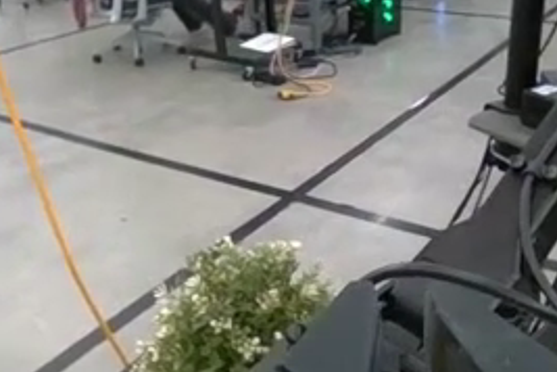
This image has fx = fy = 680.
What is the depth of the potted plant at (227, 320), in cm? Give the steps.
Real size ≈ 9.1 cm
Edge pixels: (187, 282), (265, 355)
Apparent size = sqrt((265 - 187)^2 + (355 - 282)^2) = 107 px
Distance = focal length * real size / apparent size = 680 * 9.1 / 107 = 57.8 cm
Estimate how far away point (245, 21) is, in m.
4.88
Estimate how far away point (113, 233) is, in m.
2.76
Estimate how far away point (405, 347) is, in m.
0.35
